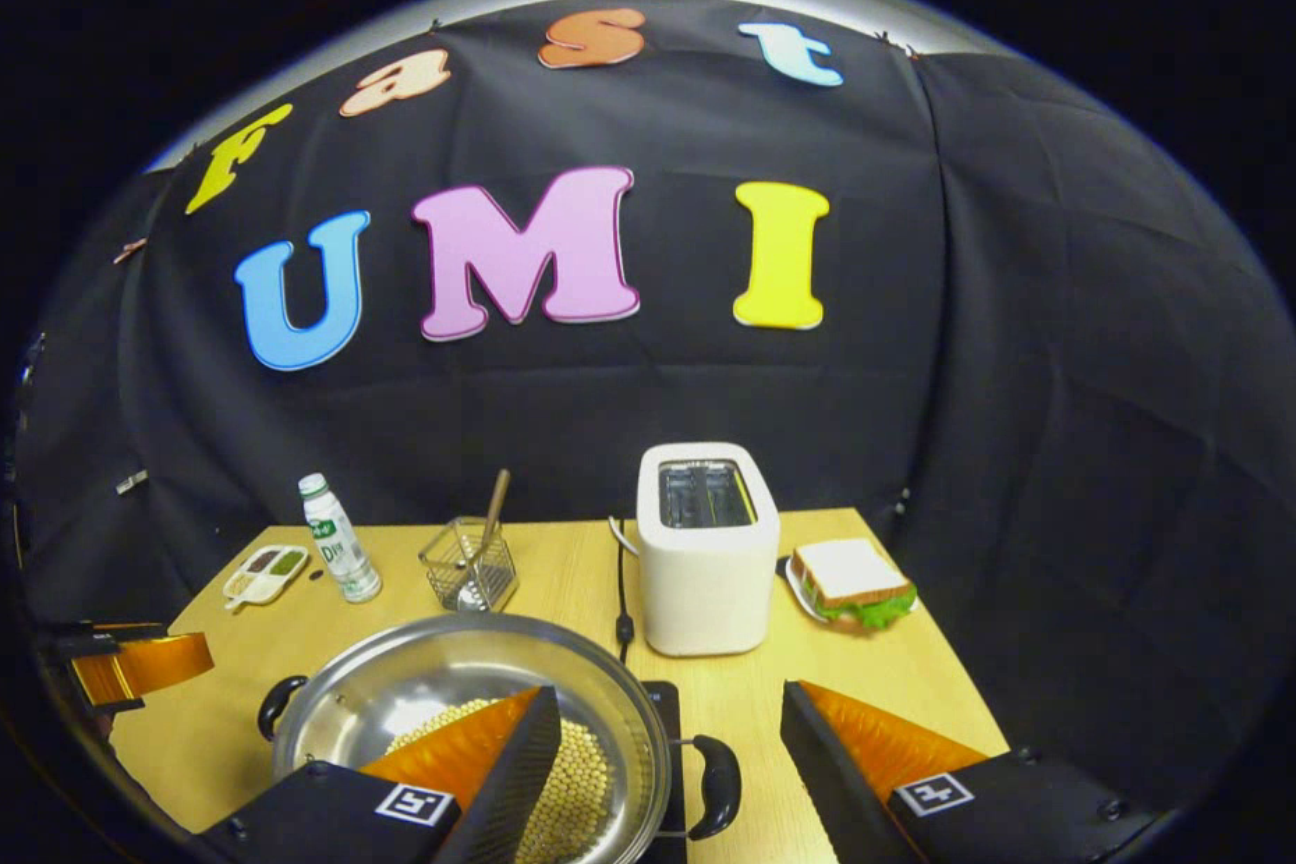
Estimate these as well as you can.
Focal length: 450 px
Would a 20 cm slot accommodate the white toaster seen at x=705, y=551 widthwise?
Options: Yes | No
Yes
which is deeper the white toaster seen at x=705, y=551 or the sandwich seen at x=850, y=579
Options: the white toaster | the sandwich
the sandwich
